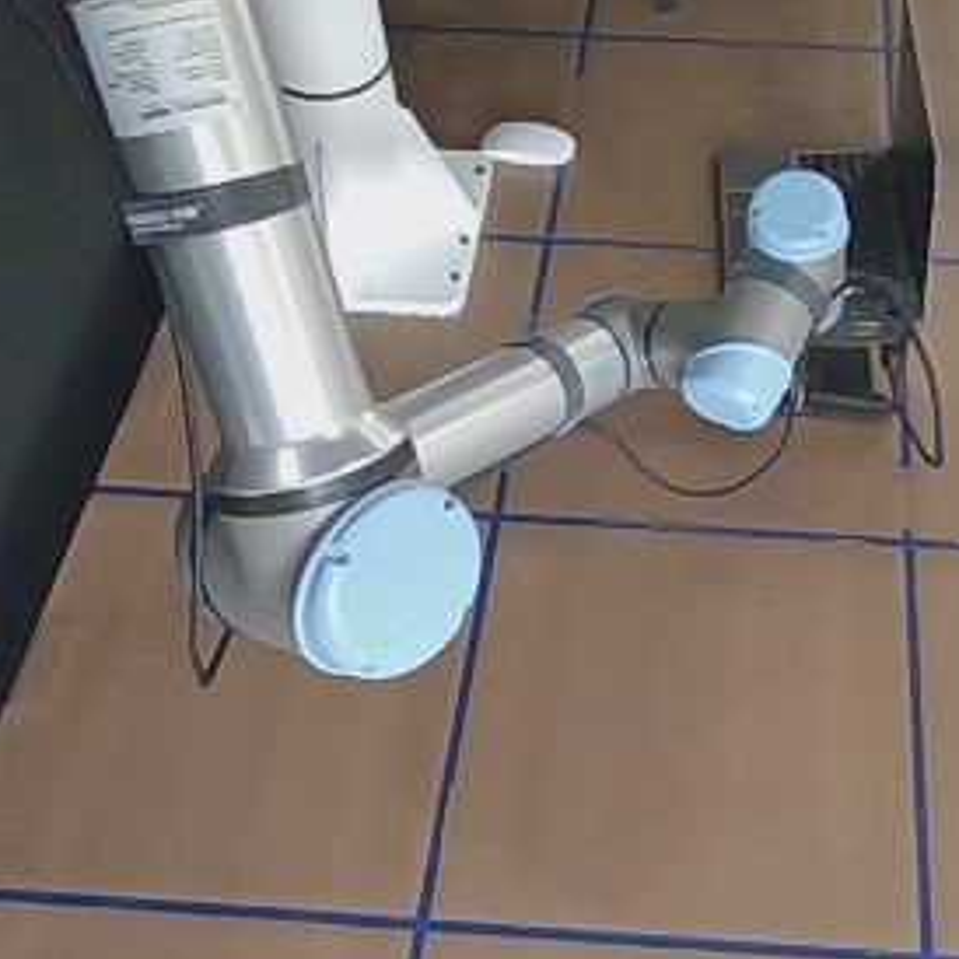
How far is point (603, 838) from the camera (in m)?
1.067
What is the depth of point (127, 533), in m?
1.235
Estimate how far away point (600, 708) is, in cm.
113.6
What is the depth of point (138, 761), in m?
1.107
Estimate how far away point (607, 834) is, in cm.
106.8
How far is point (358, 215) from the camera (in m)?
1.378
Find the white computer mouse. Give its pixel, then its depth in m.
(519, 141), 1.555 m
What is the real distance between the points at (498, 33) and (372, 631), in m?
1.247
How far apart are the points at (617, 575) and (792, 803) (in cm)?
27.8
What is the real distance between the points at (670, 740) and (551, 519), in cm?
26.5
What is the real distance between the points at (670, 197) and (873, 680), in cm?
68.0
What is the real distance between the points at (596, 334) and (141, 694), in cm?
52.0
